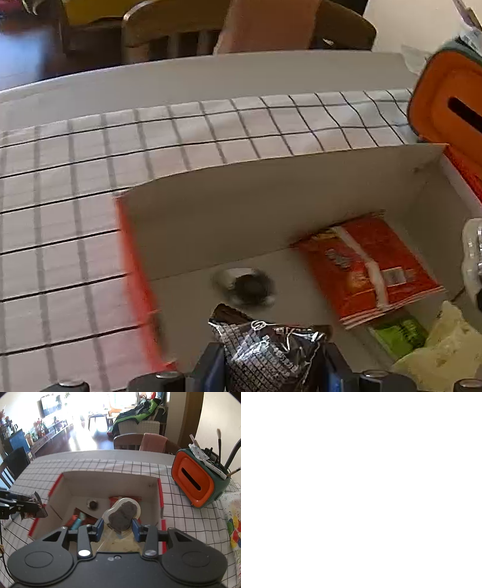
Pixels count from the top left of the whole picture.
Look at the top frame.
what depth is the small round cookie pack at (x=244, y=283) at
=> Close to 34.5 centimetres.
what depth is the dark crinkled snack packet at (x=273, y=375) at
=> Close to 12.8 centimetres.
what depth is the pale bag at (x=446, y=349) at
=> Close to 26.7 centimetres.
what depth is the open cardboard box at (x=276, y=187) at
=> Close to 32.1 centimetres.
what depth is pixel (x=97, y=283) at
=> Close to 34.1 centimetres.
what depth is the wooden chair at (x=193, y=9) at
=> Close to 69.8 centimetres.
